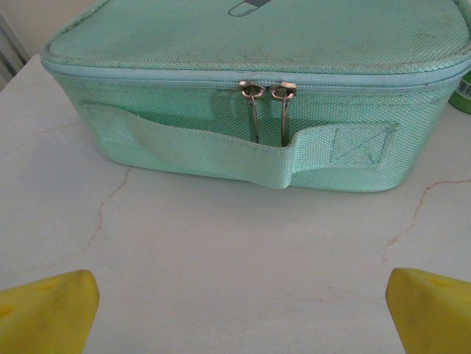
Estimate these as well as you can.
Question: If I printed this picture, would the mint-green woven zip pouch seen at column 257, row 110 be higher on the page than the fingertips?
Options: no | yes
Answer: yes

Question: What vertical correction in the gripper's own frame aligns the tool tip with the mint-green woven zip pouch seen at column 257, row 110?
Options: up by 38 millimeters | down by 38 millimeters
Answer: up by 38 millimeters

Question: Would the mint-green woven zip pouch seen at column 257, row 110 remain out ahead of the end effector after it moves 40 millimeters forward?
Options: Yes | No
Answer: Yes

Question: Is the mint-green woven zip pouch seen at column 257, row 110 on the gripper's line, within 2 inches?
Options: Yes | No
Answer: Yes

